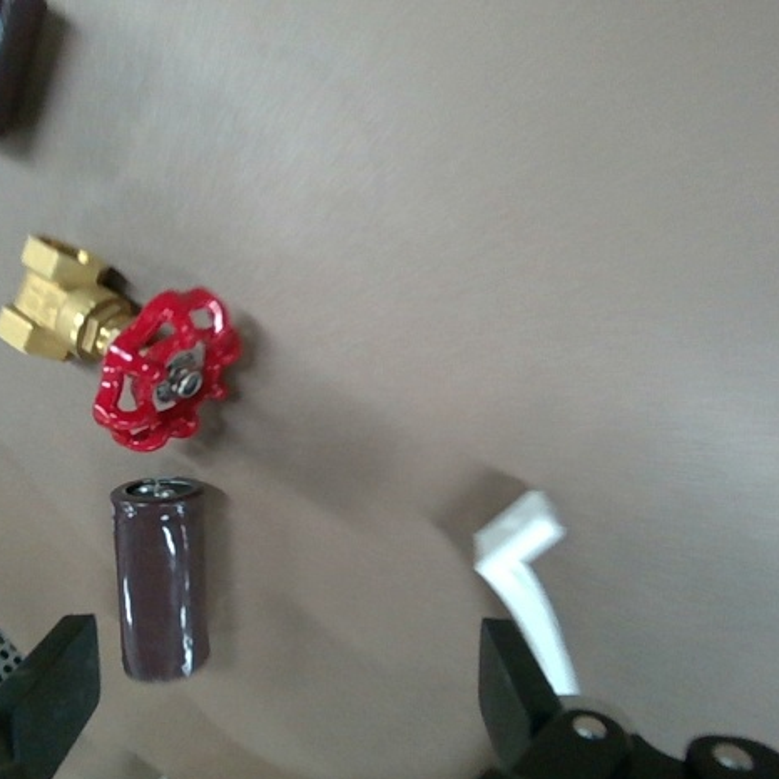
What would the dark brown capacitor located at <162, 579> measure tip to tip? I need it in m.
Around 0.066m long.

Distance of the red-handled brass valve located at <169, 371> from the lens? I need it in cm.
About 18.2cm from the camera.

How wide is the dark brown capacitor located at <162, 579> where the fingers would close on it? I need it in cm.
My estimate is 2.8cm.

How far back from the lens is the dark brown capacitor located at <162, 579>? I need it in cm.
It's about 20.9cm away.

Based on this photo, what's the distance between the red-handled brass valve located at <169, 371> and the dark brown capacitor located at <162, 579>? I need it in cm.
Close to 7.1cm.

